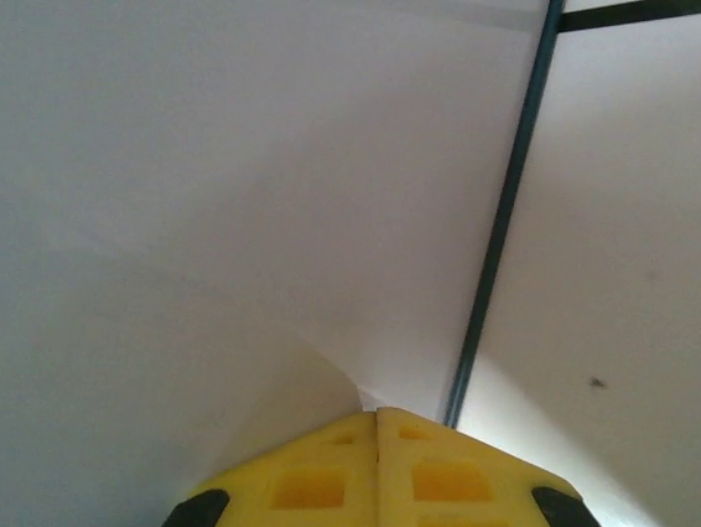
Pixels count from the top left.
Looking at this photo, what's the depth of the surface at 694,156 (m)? 0.079 m
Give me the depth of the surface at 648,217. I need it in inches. 3.3 in
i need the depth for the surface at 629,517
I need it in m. 0.087 m
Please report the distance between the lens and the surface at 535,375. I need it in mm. 101 mm
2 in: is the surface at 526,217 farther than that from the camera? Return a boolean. True
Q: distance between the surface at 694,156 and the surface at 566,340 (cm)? 4.0 cm
